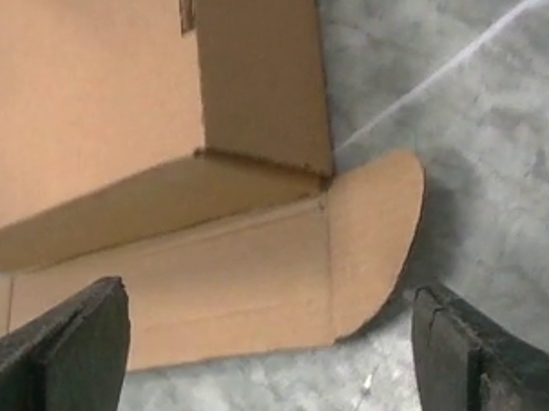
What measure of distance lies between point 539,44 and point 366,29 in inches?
2.06

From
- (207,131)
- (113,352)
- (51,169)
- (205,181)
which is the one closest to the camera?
(113,352)

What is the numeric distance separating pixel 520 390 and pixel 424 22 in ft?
0.436

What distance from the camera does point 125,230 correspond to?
9.56 inches

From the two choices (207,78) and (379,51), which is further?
(379,51)

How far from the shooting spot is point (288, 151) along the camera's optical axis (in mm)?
192

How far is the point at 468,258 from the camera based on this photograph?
178 mm

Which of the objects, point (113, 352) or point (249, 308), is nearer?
point (113, 352)

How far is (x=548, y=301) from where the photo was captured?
0.164 m

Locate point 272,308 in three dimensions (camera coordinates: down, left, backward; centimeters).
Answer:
(3.1, 0.1, -21.4)

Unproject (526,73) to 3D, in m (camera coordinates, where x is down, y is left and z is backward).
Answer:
(-0.032, -0.062, -0.173)

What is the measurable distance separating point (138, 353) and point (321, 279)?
8.7 centimetres

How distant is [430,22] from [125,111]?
0.085 metres

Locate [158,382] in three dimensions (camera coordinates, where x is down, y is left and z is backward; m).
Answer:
(0.062, 0.041, -0.250)

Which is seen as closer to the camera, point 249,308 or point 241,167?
point 241,167

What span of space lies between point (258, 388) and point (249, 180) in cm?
6.9

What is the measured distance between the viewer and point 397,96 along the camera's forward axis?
0.197 m

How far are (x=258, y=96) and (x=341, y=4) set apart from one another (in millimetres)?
48

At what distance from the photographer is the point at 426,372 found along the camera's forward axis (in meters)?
0.131

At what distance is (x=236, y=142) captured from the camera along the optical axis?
0.177 metres

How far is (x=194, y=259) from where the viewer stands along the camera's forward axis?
24.2 centimetres

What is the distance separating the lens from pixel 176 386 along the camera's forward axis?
0.799ft

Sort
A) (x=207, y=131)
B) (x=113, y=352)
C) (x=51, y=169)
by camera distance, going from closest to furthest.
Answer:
(x=113, y=352) → (x=207, y=131) → (x=51, y=169)
